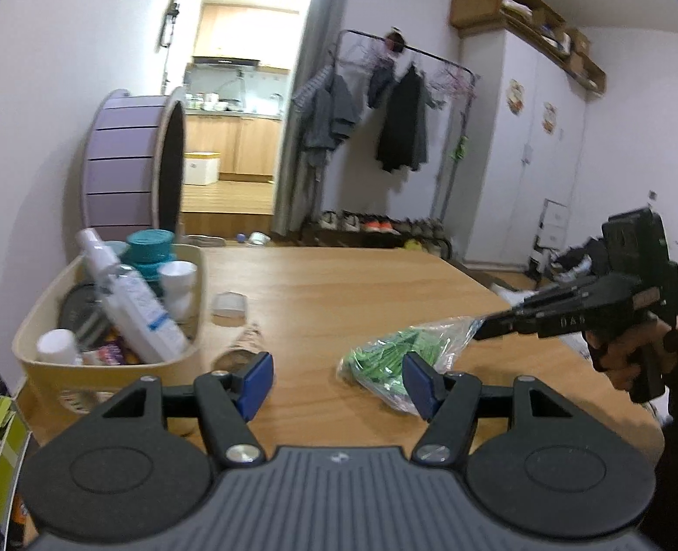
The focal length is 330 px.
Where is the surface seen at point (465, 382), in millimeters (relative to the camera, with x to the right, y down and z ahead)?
(41, 35, 96)

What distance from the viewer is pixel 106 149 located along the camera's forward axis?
809 mm

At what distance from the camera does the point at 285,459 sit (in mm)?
54

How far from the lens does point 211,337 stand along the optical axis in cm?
29.2

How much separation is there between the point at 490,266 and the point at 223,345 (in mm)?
2403

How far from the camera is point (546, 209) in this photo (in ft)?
7.445

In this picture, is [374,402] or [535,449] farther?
[374,402]

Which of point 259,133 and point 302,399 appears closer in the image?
point 302,399

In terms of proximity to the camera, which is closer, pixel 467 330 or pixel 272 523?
pixel 272 523

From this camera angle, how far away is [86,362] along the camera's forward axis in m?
0.157

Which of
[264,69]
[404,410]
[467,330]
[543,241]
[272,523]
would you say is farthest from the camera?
[264,69]

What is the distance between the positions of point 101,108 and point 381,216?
1876 millimetres

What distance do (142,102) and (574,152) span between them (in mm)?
3050

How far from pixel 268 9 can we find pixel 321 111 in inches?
101.79

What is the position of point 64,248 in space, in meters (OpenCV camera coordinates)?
(-1.009, -0.105, 0.873)

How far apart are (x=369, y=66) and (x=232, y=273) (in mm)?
1974

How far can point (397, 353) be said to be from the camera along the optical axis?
0.267m

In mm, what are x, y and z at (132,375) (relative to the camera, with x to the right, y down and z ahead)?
(-110, 53, 142)

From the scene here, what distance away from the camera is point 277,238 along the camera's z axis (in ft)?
7.235

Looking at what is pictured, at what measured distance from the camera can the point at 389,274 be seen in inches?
20.22

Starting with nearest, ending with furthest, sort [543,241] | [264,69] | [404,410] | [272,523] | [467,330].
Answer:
[272,523] < [404,410] < [467,330] < [543,241] < [264,69]

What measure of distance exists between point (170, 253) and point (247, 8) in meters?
4.094

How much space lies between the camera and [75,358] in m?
0.156
